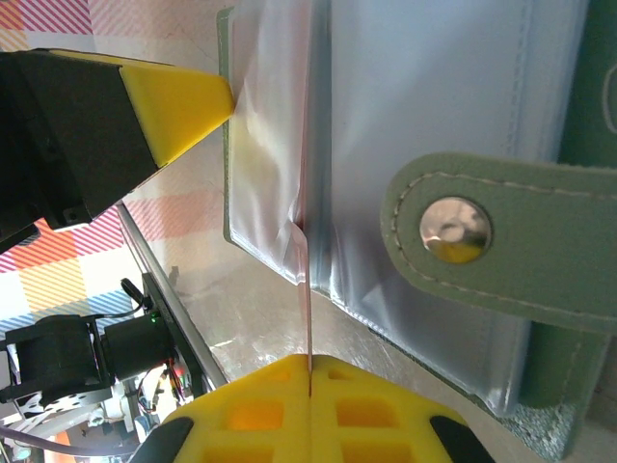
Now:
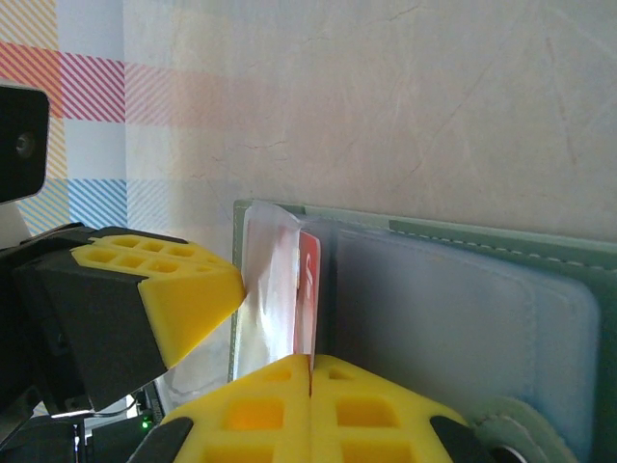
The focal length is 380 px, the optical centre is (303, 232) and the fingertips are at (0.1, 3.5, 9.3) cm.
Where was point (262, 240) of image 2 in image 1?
[248, 35]
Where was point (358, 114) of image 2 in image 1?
out of view
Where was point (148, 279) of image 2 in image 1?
[130, 65]
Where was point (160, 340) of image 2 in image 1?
[148, 136]
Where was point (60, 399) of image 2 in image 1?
[58, 210]
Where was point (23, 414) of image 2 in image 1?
[23, 220]
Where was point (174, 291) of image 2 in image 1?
[158, 82]
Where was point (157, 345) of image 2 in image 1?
[146, 140]
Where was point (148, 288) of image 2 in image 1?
[131, 73]
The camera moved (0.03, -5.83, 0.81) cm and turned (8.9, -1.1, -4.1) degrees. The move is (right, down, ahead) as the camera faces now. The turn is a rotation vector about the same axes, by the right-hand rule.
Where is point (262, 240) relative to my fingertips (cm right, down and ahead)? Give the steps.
Match in image 1: (248, 35)
Lens distortion: small
With the camera's turn undone = (248, 35) rotated by (-8.9, 1.1, 4.1) degrees = (270, 102)
Disparity in y = 102 - 240 = -138 px
Pixels from centre = 102 - 232 = -130 px
Depth = (focal length * move down - pixels from centre * move ahead) / disparity = (380 * (-5.83) - (-130) * 0.81) / (-138) = (-2215.4 - (-105.3)) / (-138) = -2110.1 / (-138) = 15.3 cm
Right of the camera = (x - centre x) * depth / focal length = (262 - 303) * 15.3 / 380 = -1.7 cm
Down from the camera = (y - centre y) * depth / focal length = (240 - 232) * 15.3 / 380 = 0.3 cm
Offset = (right, down, depth) - fingertips = (-1.7, 0.3, 15.3) - (0.1, 3.5, 9.3) = (-1.8, -3.2, 6.0) cm
Between the fingers? no
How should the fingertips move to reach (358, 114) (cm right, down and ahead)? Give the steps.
Match in image 1: out of view, so can't triangulate
Estimated depth ~ 10.6 cm
Right of the camera = (x - centre x) * depth / focal length = (358 - 303) * 10.6 / 380 = 1.5 cm
Down from the camera = (y - centre y) * depth / focal length = (114 - 232) * 10.6 / 380 = -3.3 cm
Offset = (right, down, depth) - fingertips = (1.5, -3.3, 10.6) - (0.1, 3.5, 9.3) = (1.4, -6.8, 1.3) cm
Between the fingers? no
